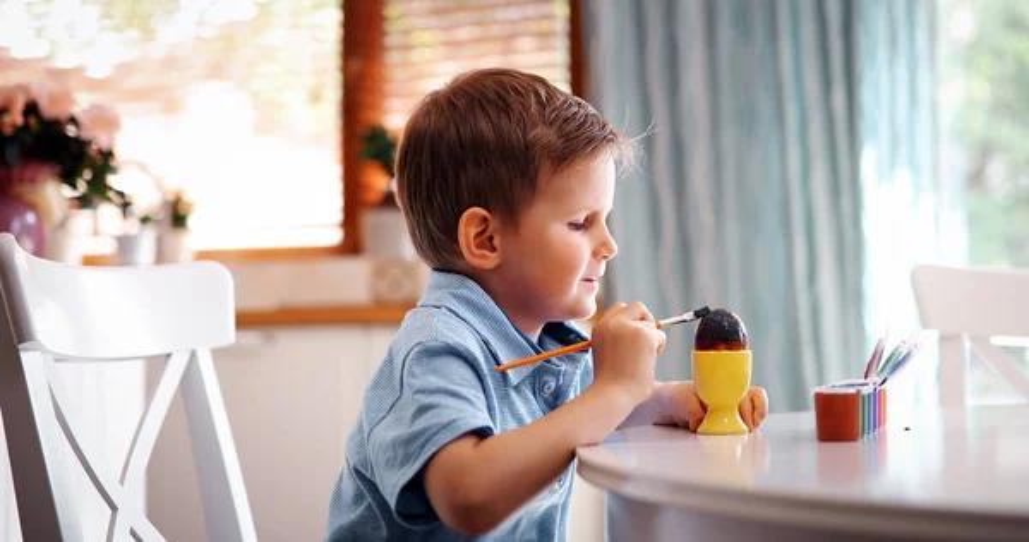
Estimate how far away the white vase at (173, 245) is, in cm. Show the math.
Edges: (170, 226), (170, 263)
Actual size ≈ 9.6 cm
Size in the image = 263 - 226 = 37 px
Focal length ≈ 1090 px
Distance = focal length · actual size / size in the image = 1090 · 9.6 / 37 = 282.8 cm
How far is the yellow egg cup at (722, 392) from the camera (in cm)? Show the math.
Edges: (722, 350), (722, 435)
Actual size ≈ 7.2 cm
Size in the image = 435 - 350 = 85 px
Distance = focal length · actual size / size in the image = 1090 · 7.2 / 85 = 92.3 cm
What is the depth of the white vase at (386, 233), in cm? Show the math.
Edges: (362, 251), (415, 251)
Actual size ≈ 13.7 cm
Size in the image = 415 - 362 = 53 px
Distance = focal length · actual size / size in the image = 1090 · 13.7 / 53 = 281.8 cm
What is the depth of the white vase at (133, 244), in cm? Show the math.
Edges: (115, 244), (157, 244)
Actual size ≈ 9.8 cm
Size in the image = 157 - 115 = 42 px
Distance = focal length · actual size / size in the image = 1090 · 9.8 / 42 = 254.3 cm
